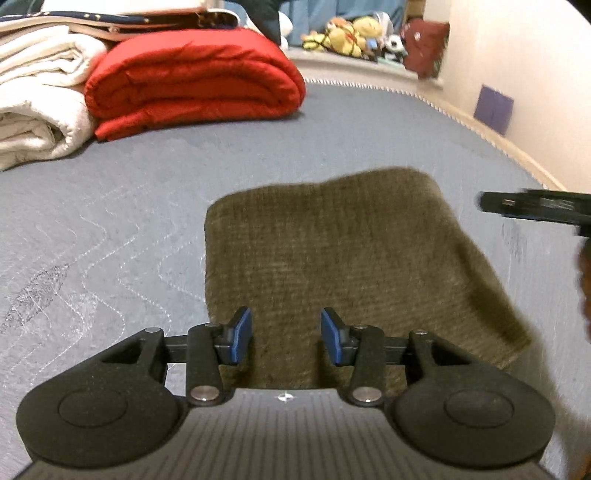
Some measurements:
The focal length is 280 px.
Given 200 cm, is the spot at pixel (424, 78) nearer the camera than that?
Yes.
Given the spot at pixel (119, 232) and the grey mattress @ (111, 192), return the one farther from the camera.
grey mattress @ (111, 192)
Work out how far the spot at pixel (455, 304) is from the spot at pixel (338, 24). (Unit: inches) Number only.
68.9
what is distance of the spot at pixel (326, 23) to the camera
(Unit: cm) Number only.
136.1
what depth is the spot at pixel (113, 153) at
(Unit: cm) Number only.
53.3
